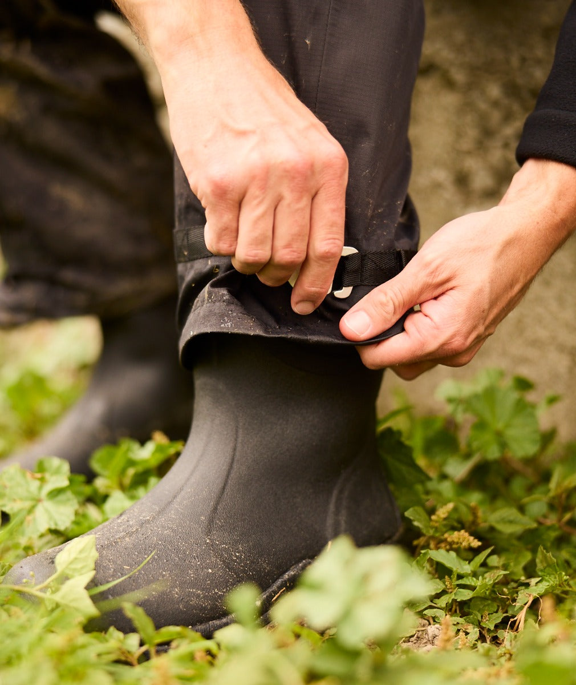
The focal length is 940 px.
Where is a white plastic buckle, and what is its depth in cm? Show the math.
Location: (342, 290)
Endpoints: (292, 287), (357, 251)
Apparent size = sqrt((357 - 292)^2 + (287 - 251)^2) = 74 px
True size ≈ 4.4 cm
Distance from the camera = focal length * true size / apparent size = 940 * 4.4 / 74 = 55.9 cm
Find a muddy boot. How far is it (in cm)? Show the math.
Location: (250, 485)
Endpoints: (96, 624), (367, 370)
Apparent size = sqrt((367 - 96)^2 + (624 - 370)^2) = 371 px
True size ≈ 23.3 cm
Distance from the camera = focal length * true size / apparent size = 940 * 23.3 / 371 = 59.0 cm
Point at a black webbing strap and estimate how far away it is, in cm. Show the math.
Location: (344, 270)
Endpoints: (174, 246), (401, 268)
Apparent size = sqrt((401 - 174)^2 + (268 - 246)^2) = 228 px
True size ≈ 14.1 cm
Distance from the camera = focal length * true size / apparent size = 940 * 14.1 / 228 = 58.1 cm
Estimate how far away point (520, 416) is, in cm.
69.7
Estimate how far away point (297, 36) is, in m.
0.56
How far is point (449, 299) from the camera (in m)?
0.56
